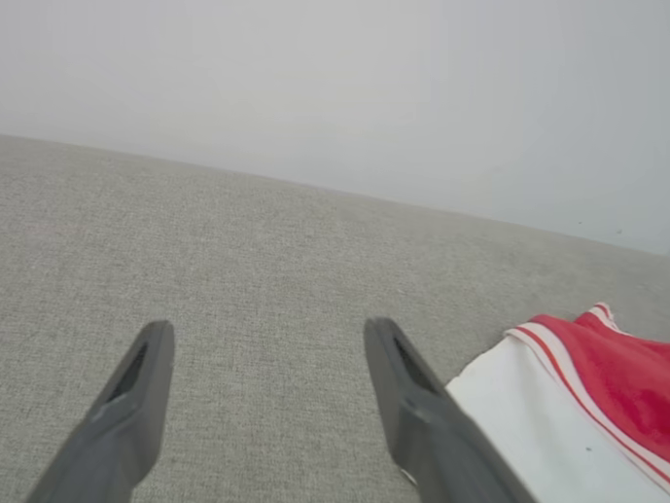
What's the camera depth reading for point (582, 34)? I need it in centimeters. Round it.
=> 58 centimeters
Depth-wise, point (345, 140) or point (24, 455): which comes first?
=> Point (24, 455)
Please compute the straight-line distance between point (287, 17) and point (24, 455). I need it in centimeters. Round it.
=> 47 centimeters
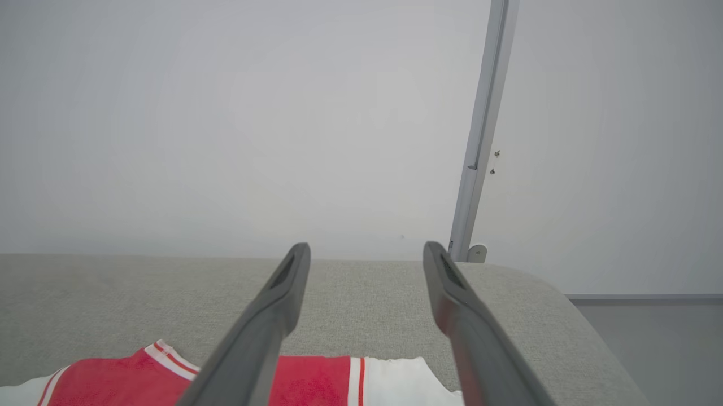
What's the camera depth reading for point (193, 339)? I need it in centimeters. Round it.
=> 30 centimeters
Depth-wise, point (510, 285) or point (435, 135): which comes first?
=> Point (510, 285)
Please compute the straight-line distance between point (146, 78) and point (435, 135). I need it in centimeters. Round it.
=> 50 centimeters
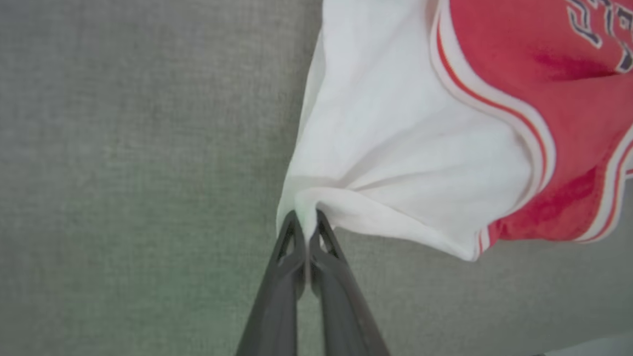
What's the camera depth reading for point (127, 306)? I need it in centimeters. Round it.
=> 12 centimeters
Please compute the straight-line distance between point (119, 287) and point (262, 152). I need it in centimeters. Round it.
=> 9 centimeters
